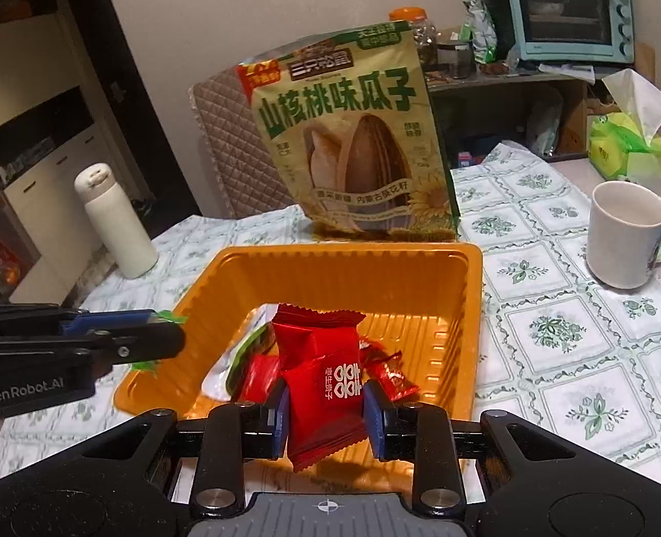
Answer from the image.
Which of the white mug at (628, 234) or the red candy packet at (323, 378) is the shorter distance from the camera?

It looks like the red candy packet is nearer.

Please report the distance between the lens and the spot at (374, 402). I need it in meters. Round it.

Somewhere near 0.11 meters.

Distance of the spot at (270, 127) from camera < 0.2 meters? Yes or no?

No.

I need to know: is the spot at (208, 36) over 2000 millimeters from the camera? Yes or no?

No.

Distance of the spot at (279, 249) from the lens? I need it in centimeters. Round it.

Around 39 centimeters.

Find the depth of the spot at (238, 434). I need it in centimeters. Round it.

Somewhere near 8 centimeters.

